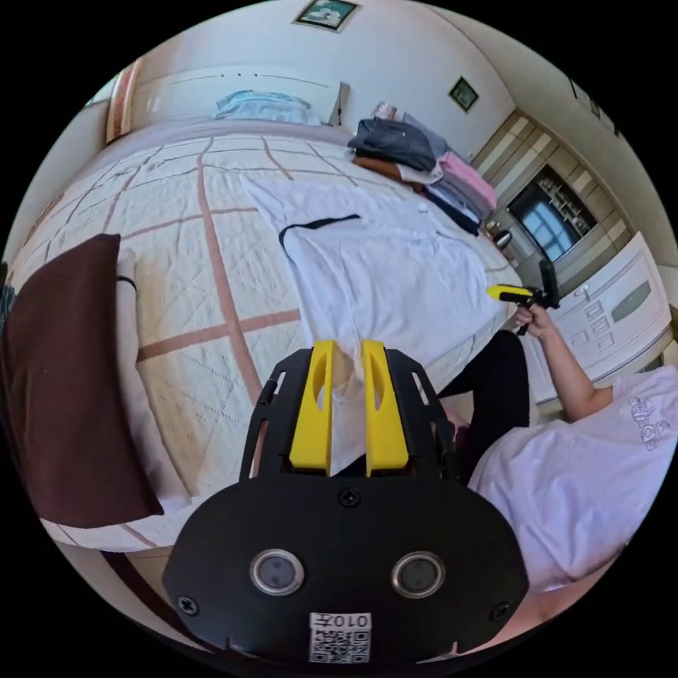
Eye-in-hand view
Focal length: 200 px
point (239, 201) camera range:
0.217 m
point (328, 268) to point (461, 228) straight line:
0.712 m
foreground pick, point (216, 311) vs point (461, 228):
Point (216, 311)
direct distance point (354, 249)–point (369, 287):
0.069 m
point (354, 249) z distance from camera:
0.259 m
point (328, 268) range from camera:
0.222 m
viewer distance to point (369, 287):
0.236 m
